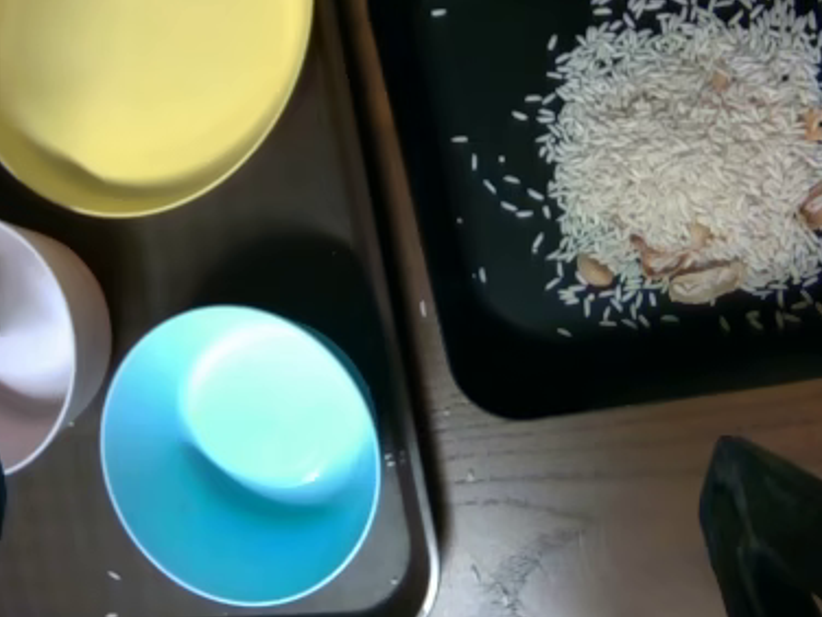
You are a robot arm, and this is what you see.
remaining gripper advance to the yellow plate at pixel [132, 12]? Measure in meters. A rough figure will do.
0.28 meters

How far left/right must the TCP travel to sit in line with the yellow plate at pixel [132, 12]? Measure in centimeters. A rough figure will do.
Left by 10 centimeters

